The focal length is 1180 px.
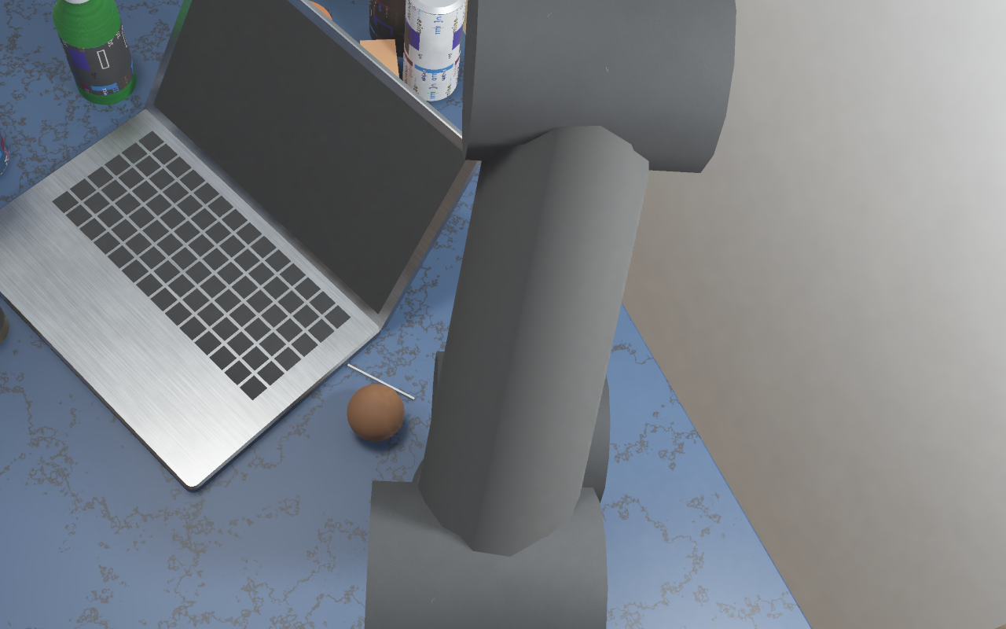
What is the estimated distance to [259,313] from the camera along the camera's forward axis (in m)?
1.016

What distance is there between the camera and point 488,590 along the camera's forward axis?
0.537 meters

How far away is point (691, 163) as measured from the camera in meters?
0.540

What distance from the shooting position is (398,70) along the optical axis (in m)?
1.112

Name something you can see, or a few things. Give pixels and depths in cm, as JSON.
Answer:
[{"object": "laptop", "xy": [234, 229], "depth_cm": 104.8}]

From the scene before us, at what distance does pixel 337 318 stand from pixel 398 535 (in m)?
0.496

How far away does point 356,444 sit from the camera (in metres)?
0.985

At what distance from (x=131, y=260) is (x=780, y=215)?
2.276 ft

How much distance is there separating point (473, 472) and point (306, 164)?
0.535m

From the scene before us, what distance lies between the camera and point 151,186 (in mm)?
1059

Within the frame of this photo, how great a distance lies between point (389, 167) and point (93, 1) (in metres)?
0.299

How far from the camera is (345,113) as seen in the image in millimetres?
975

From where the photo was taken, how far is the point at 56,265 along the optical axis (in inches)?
40.02

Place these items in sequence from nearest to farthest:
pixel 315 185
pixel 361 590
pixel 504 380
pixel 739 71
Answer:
pixel 504 380
pixel 361 590
pixel 315 185
pixel 739 71

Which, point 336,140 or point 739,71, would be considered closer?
point 336,140

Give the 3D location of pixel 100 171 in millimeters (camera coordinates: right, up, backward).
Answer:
(-361, 129, -1061)

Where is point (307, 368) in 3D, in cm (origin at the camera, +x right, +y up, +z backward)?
(-16.5, -4.5, -99.8)

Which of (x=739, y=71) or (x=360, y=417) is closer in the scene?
(x=360, y=417)
